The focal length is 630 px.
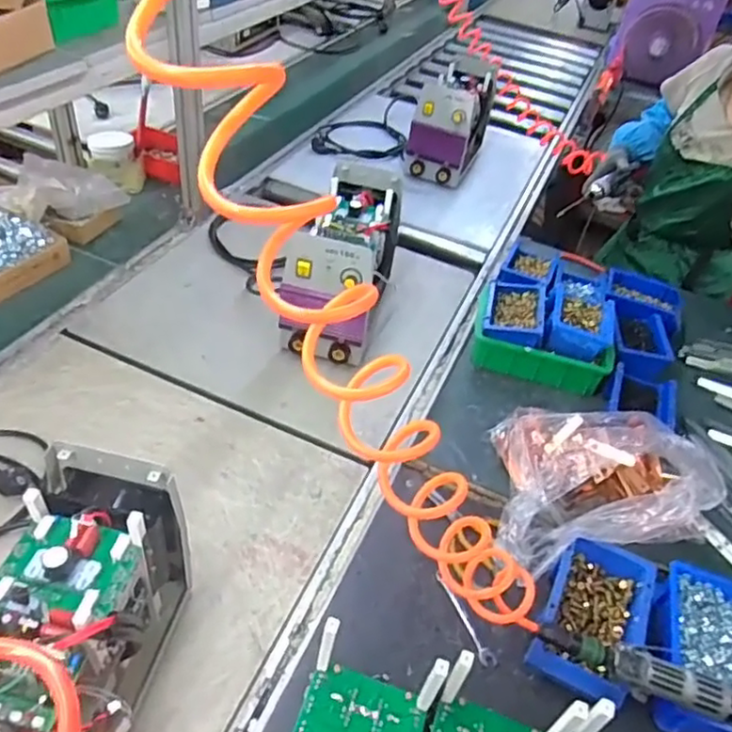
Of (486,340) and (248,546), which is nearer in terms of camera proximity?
(248,546)

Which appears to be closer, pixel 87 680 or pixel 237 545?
pixel 87 680

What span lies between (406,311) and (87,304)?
1.959 feet

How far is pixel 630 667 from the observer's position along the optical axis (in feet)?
2.187

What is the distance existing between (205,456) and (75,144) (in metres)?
0.870

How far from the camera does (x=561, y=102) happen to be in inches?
84.19

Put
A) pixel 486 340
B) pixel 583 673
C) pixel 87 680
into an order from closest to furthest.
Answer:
pixel 87 680 → pixel 583 673 → pixel 486 340

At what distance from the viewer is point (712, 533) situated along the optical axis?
2.987 feet

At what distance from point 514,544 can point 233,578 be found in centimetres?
37.2

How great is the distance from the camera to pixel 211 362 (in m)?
1.082

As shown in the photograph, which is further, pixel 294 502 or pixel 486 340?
pixel 486 340

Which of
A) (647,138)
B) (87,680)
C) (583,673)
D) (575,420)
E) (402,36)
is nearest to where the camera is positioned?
(87,680)

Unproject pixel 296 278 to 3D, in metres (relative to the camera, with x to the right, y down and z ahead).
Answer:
(-0.110, -0.140, 1.006)

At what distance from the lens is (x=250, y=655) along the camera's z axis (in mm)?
744

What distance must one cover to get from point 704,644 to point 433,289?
78.5cm

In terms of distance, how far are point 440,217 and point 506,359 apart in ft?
2.152

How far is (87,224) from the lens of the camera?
126.3 cm

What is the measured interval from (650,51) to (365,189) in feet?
5.241

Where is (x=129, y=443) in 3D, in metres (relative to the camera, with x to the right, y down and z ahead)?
(-0.346, 0.114, 0.922)

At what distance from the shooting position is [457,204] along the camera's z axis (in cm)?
164.4

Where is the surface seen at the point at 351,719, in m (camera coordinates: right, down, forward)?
(-0.013, 0.322, 0.575)

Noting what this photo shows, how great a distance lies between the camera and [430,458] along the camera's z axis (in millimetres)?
972

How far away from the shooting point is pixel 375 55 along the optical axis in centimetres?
232.7
